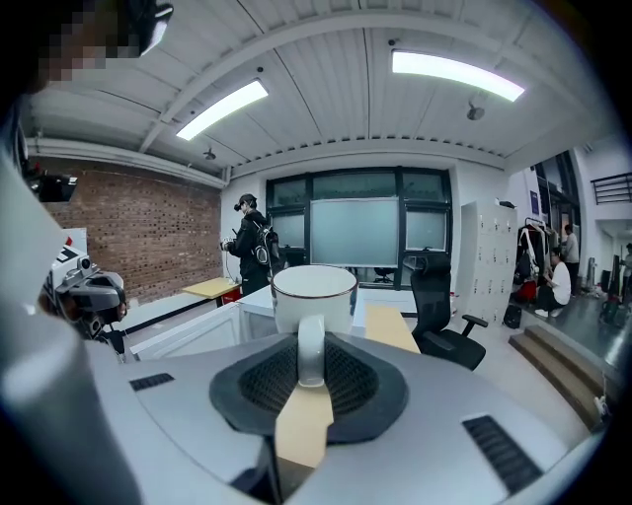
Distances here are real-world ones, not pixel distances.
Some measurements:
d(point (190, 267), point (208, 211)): 1.3 metres
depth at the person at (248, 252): 1.4 metres
